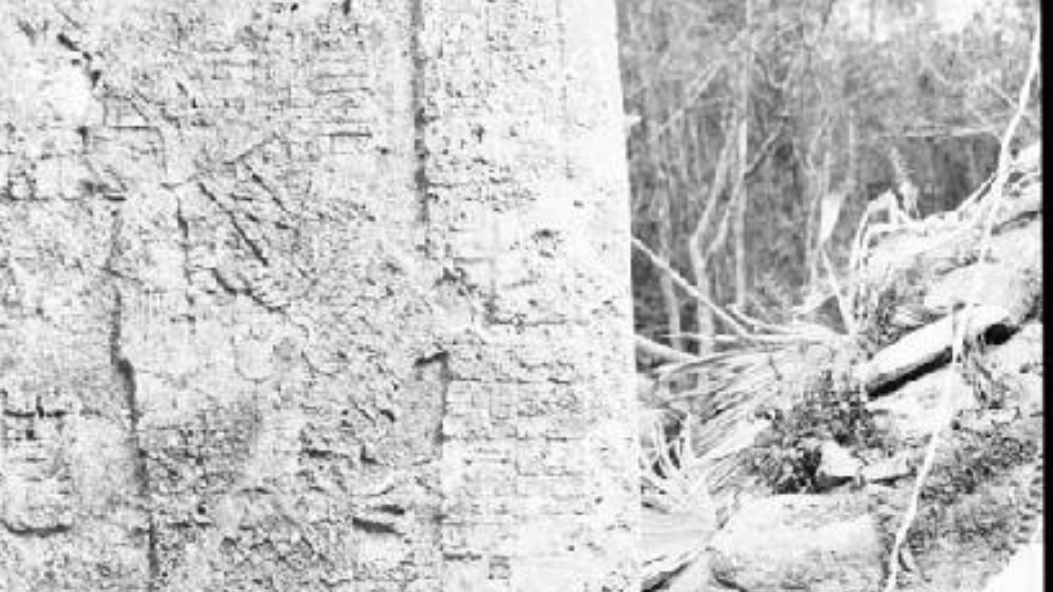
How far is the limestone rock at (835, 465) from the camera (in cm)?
526.2
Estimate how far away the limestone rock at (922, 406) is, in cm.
533.6
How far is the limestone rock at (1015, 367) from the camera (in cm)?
526.6
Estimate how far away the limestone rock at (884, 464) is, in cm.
515.2
